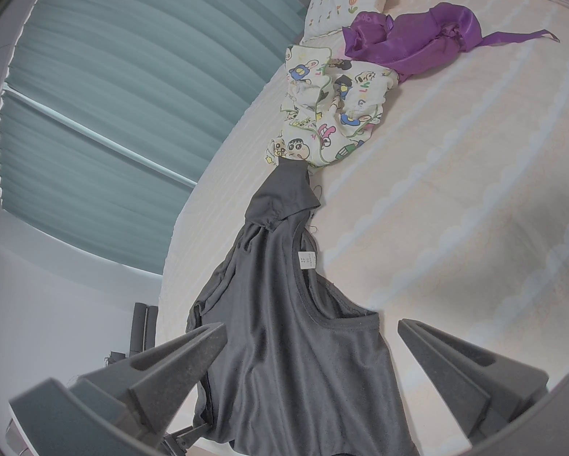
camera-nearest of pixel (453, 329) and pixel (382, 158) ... pixel (453, 329)
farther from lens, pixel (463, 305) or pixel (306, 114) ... pixel (306, 114)
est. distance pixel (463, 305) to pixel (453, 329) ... 0.8 inches
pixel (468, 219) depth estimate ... 4.6 inches
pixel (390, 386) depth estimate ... 4.4 inches
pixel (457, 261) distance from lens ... 4.5 inches
